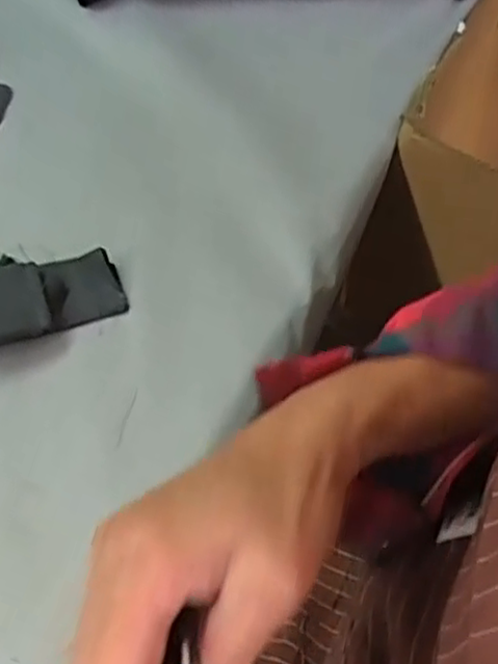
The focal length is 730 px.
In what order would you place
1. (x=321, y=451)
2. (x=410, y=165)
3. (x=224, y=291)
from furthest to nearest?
(x=410, y=165), (x=224, y=291), (x=321, y=451)

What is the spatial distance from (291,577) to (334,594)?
24.0cm

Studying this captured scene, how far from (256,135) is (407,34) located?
0.590 feet

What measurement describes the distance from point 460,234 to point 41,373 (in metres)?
0.30

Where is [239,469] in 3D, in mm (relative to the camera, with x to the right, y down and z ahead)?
(-3, 45, 234)

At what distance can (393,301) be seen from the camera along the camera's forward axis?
3.083 feet

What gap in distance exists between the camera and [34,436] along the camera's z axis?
415mm

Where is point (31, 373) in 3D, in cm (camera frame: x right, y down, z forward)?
(-12.6, 2.6, 43.8)

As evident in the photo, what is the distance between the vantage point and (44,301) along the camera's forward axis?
0.44 m

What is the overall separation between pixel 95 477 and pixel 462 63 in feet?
2.15

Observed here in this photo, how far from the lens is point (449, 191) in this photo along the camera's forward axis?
48.7cm

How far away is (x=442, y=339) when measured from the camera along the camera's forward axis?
0.28m

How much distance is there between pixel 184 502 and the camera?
225 millimetres

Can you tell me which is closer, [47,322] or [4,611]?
[4,611]

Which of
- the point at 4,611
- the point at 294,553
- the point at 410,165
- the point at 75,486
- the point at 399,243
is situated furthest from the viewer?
the point at 399,243

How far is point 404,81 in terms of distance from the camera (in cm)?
65.3

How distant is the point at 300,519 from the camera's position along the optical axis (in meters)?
0.22

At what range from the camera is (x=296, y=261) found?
1.510ft

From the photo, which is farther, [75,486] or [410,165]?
[410,165]

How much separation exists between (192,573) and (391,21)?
1.686ft

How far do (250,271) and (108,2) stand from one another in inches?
10.46

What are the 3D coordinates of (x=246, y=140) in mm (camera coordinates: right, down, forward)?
(0, -132, 529)

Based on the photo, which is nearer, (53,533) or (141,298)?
(53,533)
